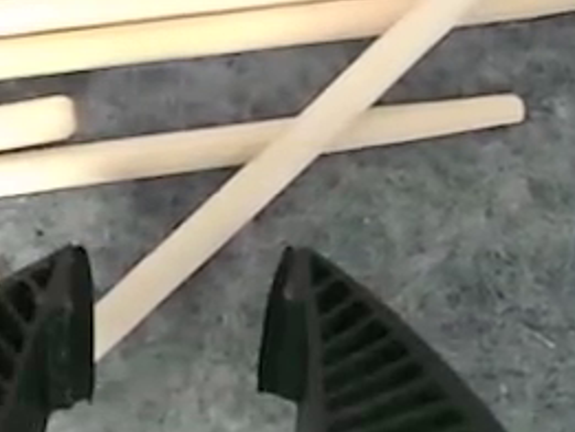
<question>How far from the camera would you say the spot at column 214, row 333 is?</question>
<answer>143 mm</answer>
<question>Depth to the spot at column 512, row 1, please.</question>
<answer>139 mm</answer>
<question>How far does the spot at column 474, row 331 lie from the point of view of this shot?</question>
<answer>149 mm</answer>
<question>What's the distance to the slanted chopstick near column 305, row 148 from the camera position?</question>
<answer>131 mm</answer>
